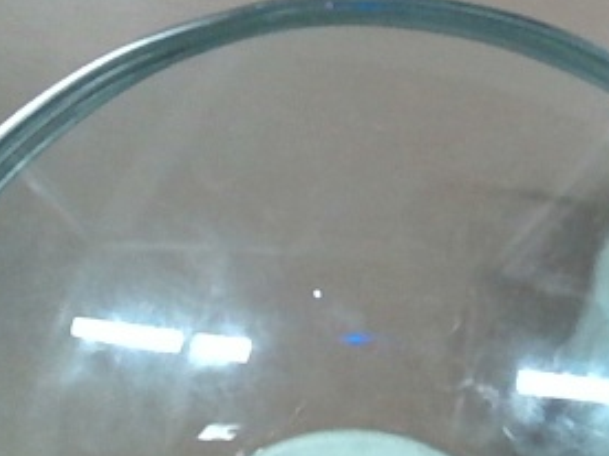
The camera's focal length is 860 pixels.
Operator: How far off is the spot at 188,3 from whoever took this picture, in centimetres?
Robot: 54.7 cm
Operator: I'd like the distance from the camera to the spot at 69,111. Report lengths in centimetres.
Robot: 19.6 cm
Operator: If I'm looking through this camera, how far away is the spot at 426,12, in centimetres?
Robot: 18.7 cm
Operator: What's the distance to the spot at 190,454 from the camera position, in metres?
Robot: 0.258 m
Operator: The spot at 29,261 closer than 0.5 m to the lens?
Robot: yes
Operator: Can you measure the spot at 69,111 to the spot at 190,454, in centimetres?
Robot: 11.3 cm
